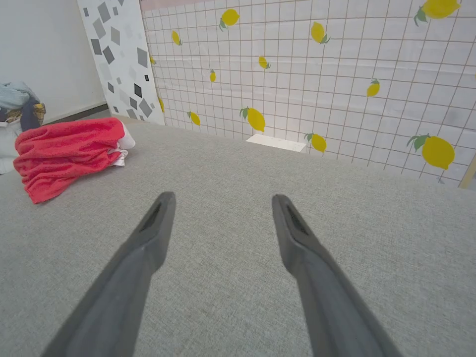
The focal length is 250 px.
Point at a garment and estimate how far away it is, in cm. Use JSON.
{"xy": [69, 150], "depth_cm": 34.4}
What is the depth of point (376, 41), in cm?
63.8
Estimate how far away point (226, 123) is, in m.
1.074
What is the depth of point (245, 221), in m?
0.267
